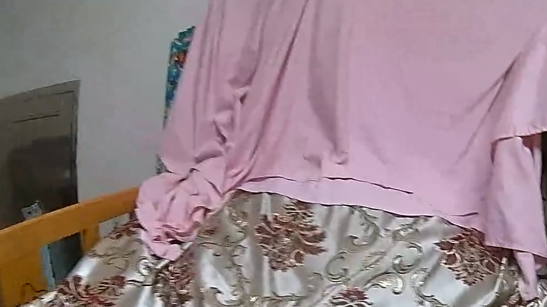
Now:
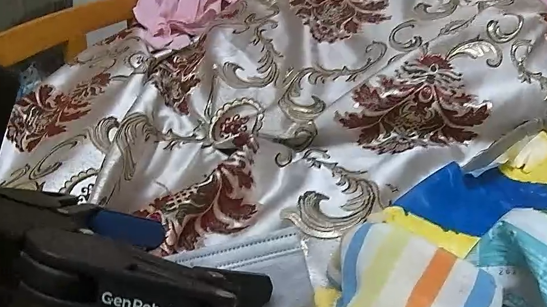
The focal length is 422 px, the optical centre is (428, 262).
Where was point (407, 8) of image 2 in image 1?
[340, 240]
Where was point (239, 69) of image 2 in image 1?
[219, 293]
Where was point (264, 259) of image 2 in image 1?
out of view
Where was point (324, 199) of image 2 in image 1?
out of view
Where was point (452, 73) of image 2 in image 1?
[365, 303]
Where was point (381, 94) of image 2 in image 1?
out of view
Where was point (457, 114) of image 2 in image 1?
out of view
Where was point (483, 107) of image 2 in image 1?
out of view
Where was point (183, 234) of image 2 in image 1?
out of view
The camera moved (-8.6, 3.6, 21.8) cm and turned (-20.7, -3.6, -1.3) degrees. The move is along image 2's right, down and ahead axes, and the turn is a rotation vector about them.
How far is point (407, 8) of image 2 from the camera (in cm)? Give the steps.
Match in image 1: (340, 240)
Lens distortion: too large to triangulate
Depth ~ 52.1 cm
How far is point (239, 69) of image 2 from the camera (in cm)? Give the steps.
Match in image 1: (219, 293)
Lens distortion: too large to triangulate
Depth ~ 42.0 cm
